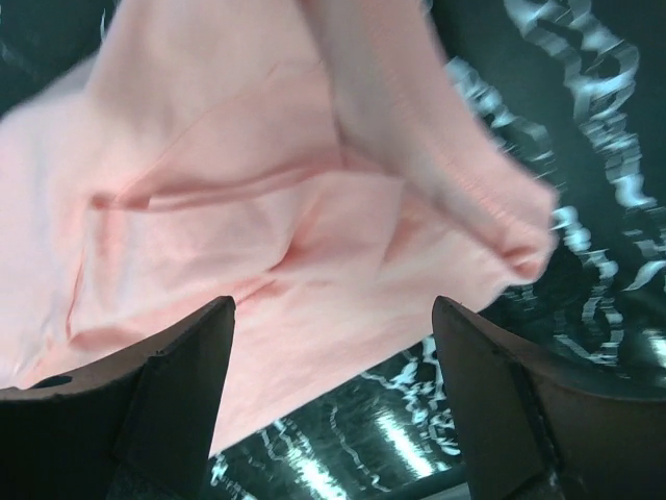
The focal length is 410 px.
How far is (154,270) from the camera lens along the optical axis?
0.234m

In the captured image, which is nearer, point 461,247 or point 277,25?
point 277,25

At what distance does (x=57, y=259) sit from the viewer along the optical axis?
23.6cm

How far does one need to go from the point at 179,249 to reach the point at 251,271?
4.2 cm

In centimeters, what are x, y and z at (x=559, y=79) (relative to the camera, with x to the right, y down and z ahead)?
(10.5, -8.2, 19.0)

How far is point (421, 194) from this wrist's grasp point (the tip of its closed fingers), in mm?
90

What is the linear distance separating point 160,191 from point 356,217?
105mm

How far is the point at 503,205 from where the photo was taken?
0.209 metres

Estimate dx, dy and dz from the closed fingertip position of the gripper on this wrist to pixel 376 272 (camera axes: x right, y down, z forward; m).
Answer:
(0.023, -0.010, 0.075)

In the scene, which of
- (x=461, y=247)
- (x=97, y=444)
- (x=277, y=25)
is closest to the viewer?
(x=97, y=444)

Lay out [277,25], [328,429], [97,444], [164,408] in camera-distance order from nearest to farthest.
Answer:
1. [97,444]
2. [164,408]
3. [277,25]
4. [328,429]

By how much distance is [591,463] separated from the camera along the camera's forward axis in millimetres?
60

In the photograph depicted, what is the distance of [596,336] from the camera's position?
24.1 centimetres

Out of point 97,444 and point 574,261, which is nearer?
point 97,444

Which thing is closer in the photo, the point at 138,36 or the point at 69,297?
the point at 138,36

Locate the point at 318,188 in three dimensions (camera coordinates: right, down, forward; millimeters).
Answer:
(-9, -34, 209)

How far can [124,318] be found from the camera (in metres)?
0.248

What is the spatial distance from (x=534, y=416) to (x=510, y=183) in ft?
0.510

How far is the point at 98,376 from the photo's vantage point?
3.09 inches

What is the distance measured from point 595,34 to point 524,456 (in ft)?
0.629

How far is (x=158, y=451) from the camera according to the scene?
8.6cm

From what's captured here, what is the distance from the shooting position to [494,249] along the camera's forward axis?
0.216 m

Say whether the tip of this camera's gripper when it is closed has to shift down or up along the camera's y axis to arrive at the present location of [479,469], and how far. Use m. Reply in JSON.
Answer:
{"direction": "down", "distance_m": 0.036}

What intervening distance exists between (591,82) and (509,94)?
1.49 inches

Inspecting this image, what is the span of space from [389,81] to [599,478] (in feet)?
0.571

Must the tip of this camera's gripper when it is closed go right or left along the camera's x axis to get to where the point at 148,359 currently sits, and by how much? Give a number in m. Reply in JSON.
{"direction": "left", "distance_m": 0.040}

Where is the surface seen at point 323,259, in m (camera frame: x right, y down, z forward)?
(-0.008, 0.003, 0.224)
